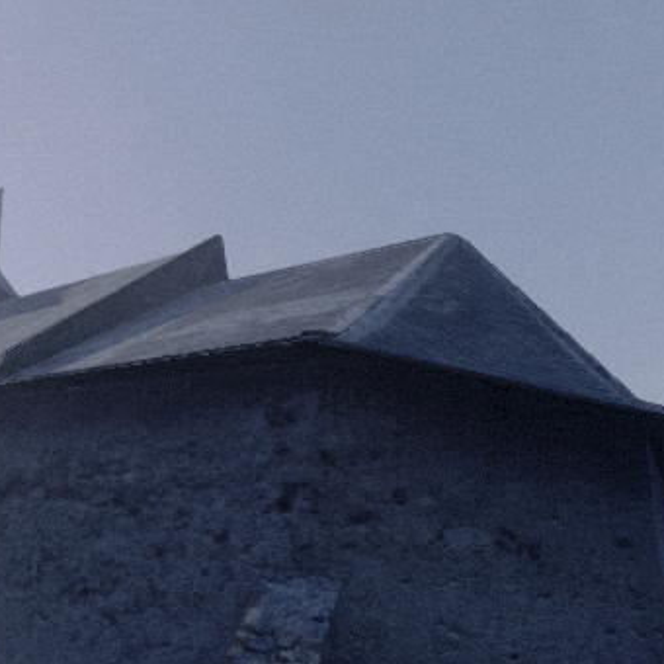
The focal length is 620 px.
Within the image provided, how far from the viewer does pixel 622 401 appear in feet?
23.6

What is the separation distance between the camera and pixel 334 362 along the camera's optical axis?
6.57m

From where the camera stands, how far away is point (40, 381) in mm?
8124

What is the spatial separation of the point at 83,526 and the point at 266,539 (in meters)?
2.56

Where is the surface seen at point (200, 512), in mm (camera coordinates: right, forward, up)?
(-1375, 6324, -1859)

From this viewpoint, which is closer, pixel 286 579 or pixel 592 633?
pixel 286 579

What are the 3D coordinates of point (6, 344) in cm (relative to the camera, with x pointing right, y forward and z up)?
(-626, 1116, -27)

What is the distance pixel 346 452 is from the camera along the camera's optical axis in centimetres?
622

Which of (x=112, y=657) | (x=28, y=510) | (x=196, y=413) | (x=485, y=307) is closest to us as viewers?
(x=112, y=657)

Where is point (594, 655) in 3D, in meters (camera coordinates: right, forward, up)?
(2.16, 5.87, -2.74)

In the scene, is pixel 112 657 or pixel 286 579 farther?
pixel 112 657

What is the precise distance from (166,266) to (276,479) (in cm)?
848

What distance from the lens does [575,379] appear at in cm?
737

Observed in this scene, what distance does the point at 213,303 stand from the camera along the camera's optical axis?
443 inches

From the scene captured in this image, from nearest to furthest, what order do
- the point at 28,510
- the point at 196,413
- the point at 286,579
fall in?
1. the point at 286,579
2. the point at 196,413
3. the point at 28,510

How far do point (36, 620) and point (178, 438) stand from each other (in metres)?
2.52

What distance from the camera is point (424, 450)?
6.41 metres

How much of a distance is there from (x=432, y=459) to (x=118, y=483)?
11.6 feet

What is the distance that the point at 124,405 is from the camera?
7716 mm

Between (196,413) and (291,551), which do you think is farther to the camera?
(196,413)

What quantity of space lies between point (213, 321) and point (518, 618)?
18.4 feet

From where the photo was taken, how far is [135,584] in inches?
245

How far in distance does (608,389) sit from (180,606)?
5.01 meters
